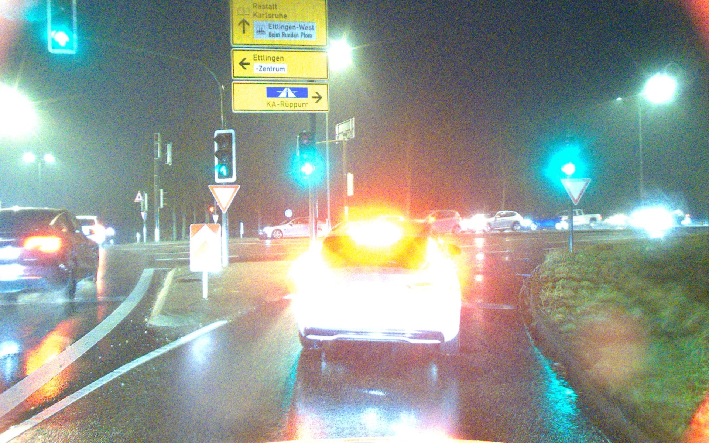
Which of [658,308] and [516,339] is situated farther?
[658,308]

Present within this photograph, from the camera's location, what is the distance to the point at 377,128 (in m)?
52.2

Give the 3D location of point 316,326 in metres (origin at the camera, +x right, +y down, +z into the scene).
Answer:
(-0.45, 1.05, 6.05)

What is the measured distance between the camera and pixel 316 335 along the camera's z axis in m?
5.97

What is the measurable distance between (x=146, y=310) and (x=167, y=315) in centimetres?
137

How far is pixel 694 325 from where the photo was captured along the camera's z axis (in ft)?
24.5

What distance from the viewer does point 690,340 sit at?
6.35 meters

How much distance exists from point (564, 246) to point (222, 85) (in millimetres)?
10469

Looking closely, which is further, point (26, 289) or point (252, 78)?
point (252, 78)

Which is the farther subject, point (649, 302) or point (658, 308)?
point (649, 302)

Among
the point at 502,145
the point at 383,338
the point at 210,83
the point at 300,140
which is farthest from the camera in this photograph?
the point at 502,145

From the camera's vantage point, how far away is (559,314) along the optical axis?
8151mm

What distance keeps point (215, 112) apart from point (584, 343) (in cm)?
1114

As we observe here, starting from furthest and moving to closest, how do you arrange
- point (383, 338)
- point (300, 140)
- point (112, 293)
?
point (300, 140) > point (112, 293) > point (383, 338)

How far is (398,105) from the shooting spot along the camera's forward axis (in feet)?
173

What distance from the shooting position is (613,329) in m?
7.16

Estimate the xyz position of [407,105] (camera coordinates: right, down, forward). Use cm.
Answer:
(416, -951, 5284)

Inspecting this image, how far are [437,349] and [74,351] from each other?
13.4ft

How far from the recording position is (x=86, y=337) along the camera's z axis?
759cm

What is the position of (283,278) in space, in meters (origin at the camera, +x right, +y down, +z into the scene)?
(-1.69, 1.28, 13.10)

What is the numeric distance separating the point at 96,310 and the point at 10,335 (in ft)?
4.05

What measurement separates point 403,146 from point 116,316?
4424 centimetres

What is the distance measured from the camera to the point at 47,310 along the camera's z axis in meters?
9.56
